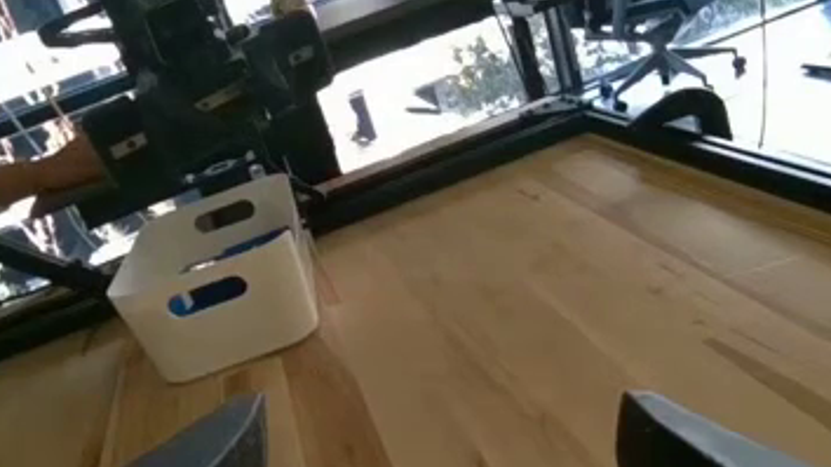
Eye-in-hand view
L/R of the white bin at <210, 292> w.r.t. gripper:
left
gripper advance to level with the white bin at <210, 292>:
16.0 inches
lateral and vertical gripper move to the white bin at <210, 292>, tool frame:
left by 5.2 inches, down by 5.2 inches
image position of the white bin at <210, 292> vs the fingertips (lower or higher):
higher
